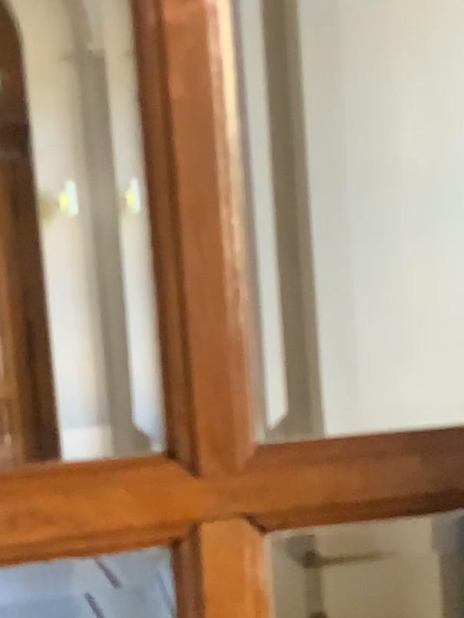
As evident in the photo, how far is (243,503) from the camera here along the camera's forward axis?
0.84 m

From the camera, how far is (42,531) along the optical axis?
0.82 metres

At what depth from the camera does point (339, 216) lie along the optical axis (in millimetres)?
4576

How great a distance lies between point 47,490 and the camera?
2.69ft

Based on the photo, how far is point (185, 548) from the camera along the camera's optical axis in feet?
2.76

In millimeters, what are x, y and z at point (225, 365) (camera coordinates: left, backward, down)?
(5, -834, 40)

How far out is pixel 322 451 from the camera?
0.88 meters

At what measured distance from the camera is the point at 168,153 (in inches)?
32.2

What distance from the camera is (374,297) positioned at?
4571 millimetres

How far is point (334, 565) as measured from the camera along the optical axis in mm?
4672
